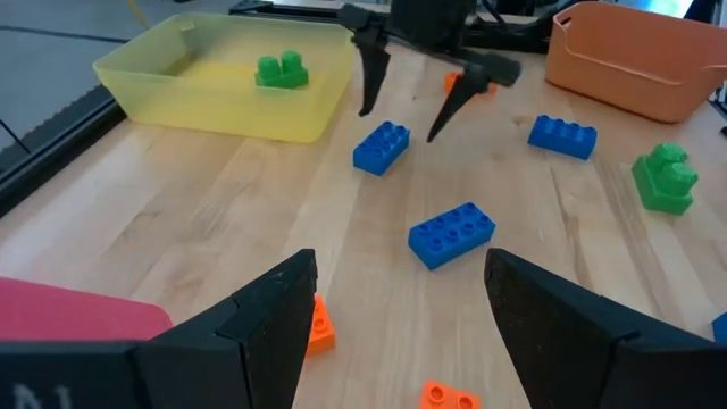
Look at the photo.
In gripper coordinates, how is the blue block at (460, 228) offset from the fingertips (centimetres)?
The TCP reaches the blue block at (460, 228) after a tool-frame translation of 6.4 centimeters to the right, 6.0 centimeters down and 17.5 centimeters forward.
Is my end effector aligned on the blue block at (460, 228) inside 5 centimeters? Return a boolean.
False
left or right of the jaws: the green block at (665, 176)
Relative to the end effector, the green block at (665, 176) falls on the right.
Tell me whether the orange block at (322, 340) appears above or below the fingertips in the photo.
In the photo, the orange block at (322, 340) is below the fingertips.
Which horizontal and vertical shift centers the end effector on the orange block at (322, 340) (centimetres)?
For the TCP to aim directly at the orange block at (322, 340), the required in-plane correction is 3.8 centimeters to the left and 10.2 centimeters down.
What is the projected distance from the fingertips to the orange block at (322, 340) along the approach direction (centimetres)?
The forward distance from the fingertips along the tool axis to the orange block at (322, 340) is 9.3 centimeters.
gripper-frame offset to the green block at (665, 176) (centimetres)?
Using the gripper's own axes, the move from the fingertips to the green block at (665, 176) is 25.6 centimeters to the right, 2.9 centimeters down and 22.0 centimeters forward.
